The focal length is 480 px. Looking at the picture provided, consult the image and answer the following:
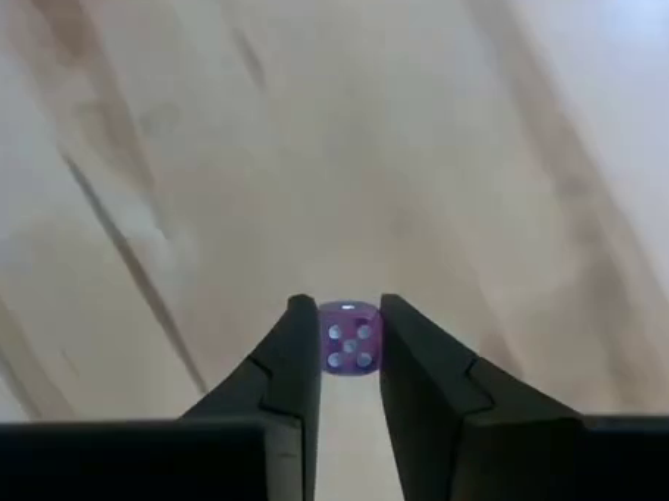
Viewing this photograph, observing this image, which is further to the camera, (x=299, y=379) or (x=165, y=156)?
(x=165, y=156)

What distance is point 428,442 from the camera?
71mm

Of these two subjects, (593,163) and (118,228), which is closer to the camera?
(118,228)

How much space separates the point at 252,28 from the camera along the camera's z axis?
0.417ft

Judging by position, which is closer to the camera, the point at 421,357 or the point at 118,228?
the point at 421,357

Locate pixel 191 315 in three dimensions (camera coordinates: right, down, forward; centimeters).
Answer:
(-4.0, 1.8, 13.3)

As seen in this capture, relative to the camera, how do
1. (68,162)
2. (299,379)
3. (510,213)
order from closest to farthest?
(299,379), (68,162), (510,213)

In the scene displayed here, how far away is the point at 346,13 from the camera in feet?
0.431

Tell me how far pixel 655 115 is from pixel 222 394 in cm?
15.7

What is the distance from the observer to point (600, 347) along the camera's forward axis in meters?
0.157

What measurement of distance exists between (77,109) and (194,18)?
0.039m

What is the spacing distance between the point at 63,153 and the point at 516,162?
128mm

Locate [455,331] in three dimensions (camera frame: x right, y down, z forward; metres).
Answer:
(0.036, 0.024, 0.147)

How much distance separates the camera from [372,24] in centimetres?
13.3

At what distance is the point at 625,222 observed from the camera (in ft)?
0.504

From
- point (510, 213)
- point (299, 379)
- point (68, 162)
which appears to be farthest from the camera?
point (510, 213)

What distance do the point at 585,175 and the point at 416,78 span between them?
61mm

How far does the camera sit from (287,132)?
5.20 inches

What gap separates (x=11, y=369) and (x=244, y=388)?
0.098 m

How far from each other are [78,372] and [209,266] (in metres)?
0.046

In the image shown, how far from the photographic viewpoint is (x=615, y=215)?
0.153 m

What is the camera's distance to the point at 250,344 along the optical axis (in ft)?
0.448

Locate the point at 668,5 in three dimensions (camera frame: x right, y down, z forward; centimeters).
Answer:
(10.2, -7.5, 14.8)
